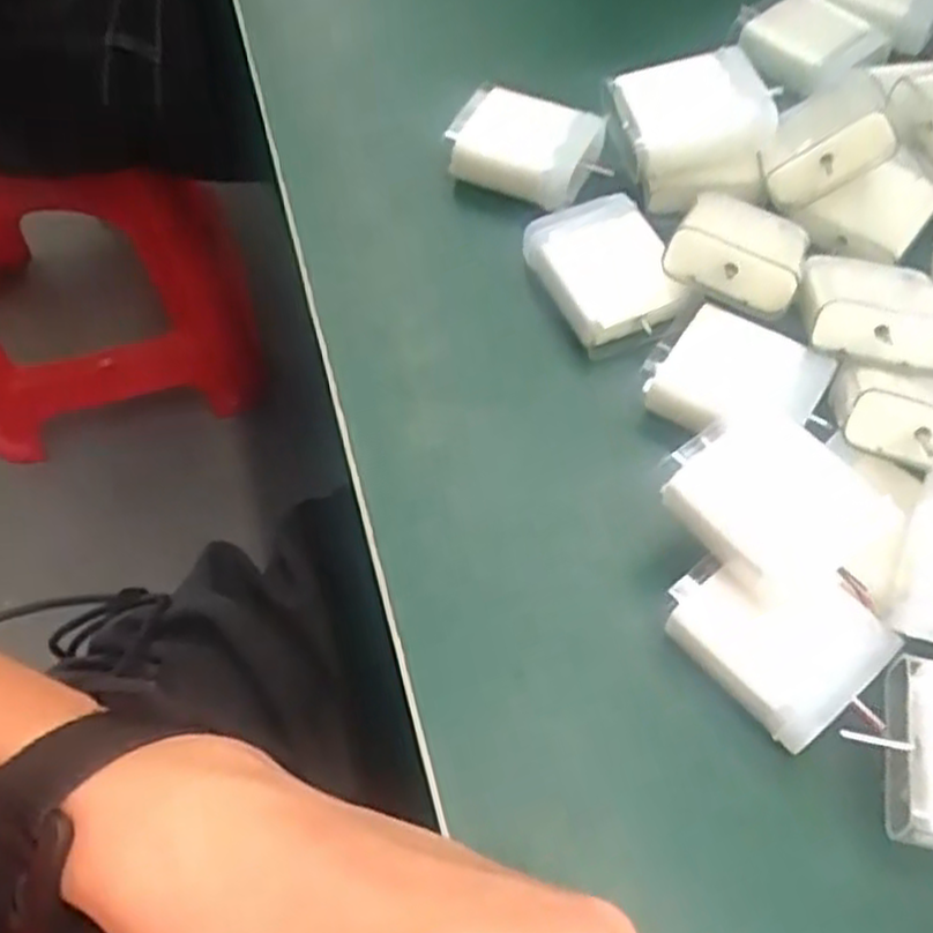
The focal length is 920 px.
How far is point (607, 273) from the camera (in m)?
0.305
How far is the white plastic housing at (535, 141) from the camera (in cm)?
34.7
